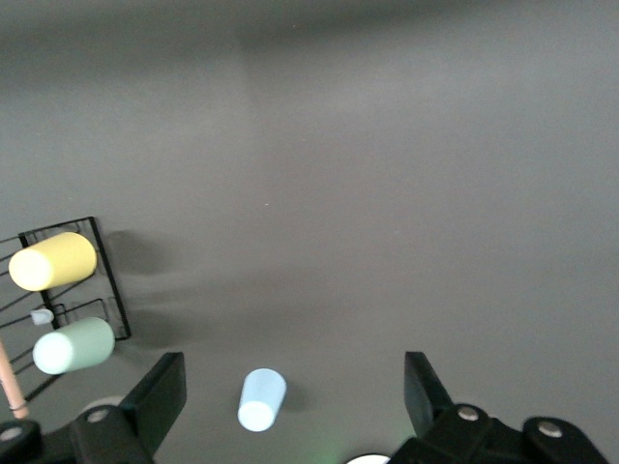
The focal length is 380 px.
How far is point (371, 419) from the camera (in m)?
0.694
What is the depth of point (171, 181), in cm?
60.7
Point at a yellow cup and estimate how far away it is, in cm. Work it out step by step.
Location: (63, 258)
Endpoints: (45, 239), (60, 284)
Size in the image = √((60 - 45)² + (284 - 239)²) = 47 px
Physical size ≈ 6.5 cm
Distance = focal length × physical size / size in the image = 380 × 6.5 / 47 = 52.6 cm
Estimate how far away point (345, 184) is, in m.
0.597
